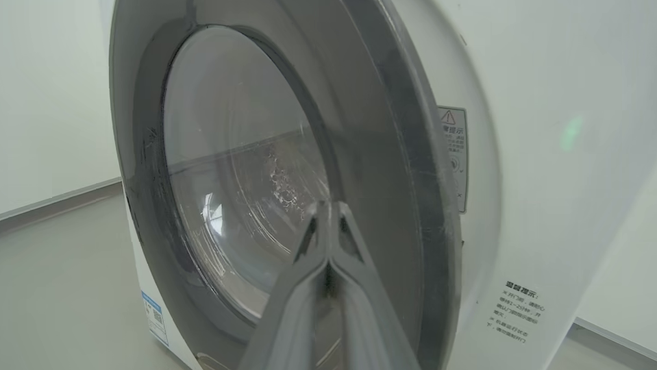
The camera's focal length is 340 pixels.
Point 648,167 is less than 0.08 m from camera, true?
no
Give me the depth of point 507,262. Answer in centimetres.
22.4
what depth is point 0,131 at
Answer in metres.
0.724
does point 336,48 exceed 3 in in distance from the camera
yes
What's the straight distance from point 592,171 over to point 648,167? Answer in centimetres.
2.3
